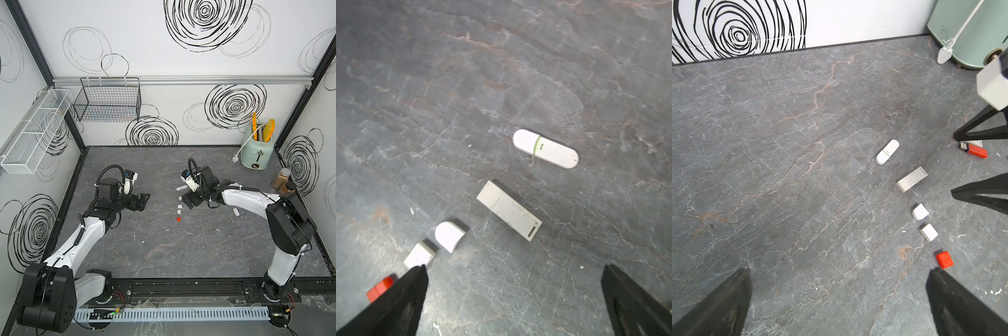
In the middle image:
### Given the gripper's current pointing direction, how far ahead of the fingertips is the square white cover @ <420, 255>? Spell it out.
Four centimetres.

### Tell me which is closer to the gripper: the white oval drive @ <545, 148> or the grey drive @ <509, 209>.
The grey drive.

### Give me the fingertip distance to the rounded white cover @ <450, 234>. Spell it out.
Eight centimetres.

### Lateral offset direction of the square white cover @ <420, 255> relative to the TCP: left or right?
Left.

